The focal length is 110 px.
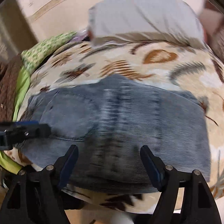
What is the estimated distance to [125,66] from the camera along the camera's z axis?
1.046 feet

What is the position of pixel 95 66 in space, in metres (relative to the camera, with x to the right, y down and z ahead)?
(-0.059, -0.165, 0.354)

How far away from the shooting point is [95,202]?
13.0 cm

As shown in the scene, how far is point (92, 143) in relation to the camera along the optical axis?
0.161 metres

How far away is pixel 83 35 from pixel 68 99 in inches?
26.59

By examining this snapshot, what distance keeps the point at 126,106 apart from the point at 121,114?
0.016 m

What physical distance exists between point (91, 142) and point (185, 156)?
0.148 m

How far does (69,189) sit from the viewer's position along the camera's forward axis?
0.149m

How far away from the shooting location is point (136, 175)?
0.377 feet

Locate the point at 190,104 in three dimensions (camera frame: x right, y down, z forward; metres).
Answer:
(0.135, -0.015, 0.145)

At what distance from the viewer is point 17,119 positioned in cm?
27.5

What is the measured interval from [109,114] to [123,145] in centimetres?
6.6

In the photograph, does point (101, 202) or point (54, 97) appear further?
point (54, 97)

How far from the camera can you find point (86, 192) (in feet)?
0.461

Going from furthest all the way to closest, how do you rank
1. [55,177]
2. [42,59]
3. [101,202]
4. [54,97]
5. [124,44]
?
[42,59] → [124,44] → [54,97] → [101,202] → [55,177]

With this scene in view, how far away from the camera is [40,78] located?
16.93 inches

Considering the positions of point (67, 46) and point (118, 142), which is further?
point (67, 46)
